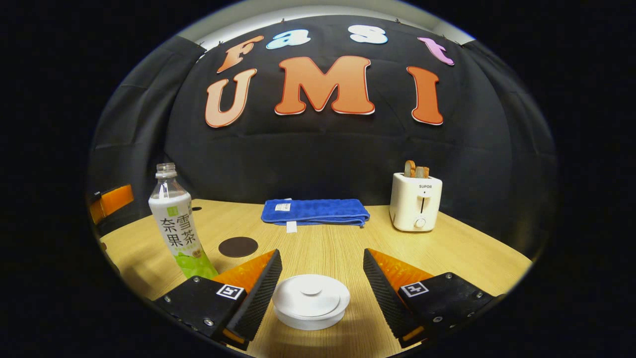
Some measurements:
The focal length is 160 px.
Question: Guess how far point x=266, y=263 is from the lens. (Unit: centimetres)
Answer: Close to 11.5 cm.

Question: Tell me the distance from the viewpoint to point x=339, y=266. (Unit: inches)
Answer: That's 10.4 in.

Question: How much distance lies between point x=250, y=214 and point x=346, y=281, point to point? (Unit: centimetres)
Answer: The distance is about 46.8 cm.

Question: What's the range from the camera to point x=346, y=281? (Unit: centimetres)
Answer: That's 21.6 cm.

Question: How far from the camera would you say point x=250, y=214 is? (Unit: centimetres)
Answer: Around 56.4 cm.

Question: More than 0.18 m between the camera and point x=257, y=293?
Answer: no

